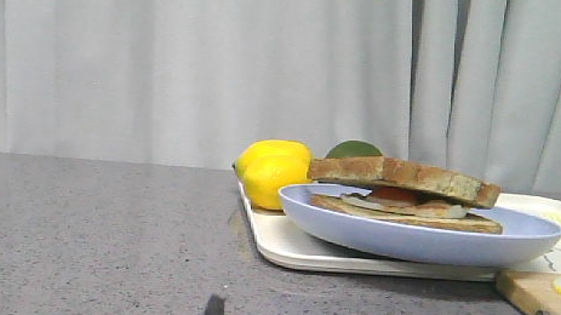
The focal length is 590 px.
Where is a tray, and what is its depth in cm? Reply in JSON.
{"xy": [280, 252], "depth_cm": 45.7}
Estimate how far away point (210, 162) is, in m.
0.797
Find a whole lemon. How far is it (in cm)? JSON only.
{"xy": [273, 171], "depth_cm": 58.0}
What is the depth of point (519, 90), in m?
0.771
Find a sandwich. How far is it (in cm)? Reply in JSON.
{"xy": [412, 194], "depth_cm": 50.7}
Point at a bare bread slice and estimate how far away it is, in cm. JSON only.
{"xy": [359, 171], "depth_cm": 48.0}
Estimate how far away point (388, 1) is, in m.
0.720
